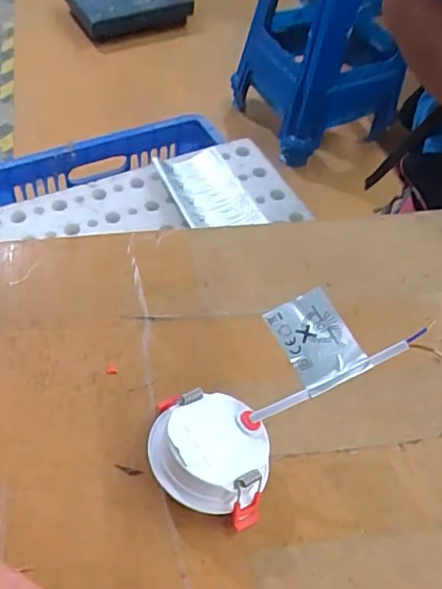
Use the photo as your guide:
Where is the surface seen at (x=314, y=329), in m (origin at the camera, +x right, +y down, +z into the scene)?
(0.054, 0.021, 0.330)

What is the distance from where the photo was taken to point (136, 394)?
35.5 cm

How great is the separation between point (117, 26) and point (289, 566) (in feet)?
7.066

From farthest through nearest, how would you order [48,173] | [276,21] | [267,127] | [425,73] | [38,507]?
[267,127]
[276,21]
[48,173]
[425,73]
[38,507]

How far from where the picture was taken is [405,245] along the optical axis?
1.472 ft

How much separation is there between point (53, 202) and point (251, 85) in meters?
1.114

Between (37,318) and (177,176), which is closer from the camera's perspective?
(37,318)

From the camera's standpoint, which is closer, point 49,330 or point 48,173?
point 49,330

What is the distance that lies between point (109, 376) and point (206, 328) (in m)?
0.078

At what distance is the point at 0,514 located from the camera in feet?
0.968

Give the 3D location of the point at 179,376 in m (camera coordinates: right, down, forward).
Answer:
(-0.028, 0.055, 0.367)

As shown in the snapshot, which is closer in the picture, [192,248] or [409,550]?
[409,550]

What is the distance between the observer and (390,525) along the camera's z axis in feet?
1.051

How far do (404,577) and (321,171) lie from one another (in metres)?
1.613

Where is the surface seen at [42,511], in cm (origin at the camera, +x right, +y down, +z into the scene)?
(-10.2, 12.4, 30.0)

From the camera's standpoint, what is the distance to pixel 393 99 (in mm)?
1801

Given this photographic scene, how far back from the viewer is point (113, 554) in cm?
29.3

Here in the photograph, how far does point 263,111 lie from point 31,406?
177.8cm

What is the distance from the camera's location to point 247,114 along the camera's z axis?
1.966 meters

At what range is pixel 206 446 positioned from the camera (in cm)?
30.4

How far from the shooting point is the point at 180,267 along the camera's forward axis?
1.361 ft

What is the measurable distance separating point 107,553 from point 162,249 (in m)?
0.221

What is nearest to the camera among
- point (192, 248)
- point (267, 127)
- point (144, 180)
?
point (192, 248)
